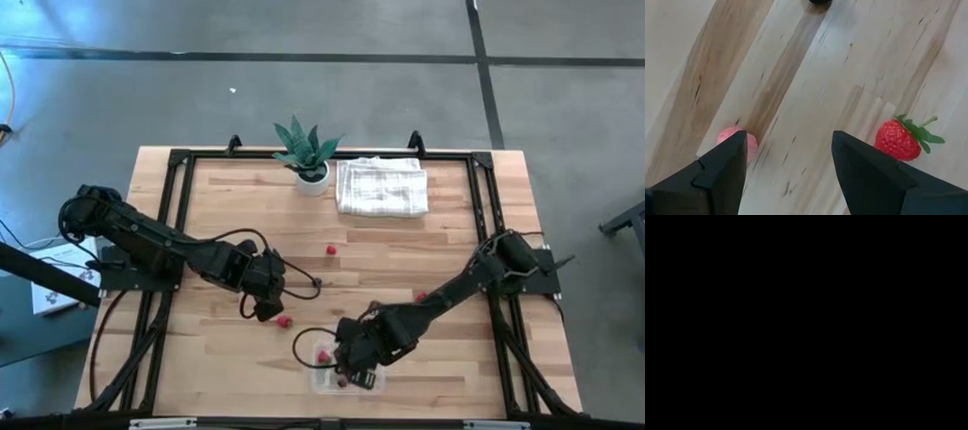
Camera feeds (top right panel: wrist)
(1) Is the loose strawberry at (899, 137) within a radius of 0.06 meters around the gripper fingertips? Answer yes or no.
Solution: no
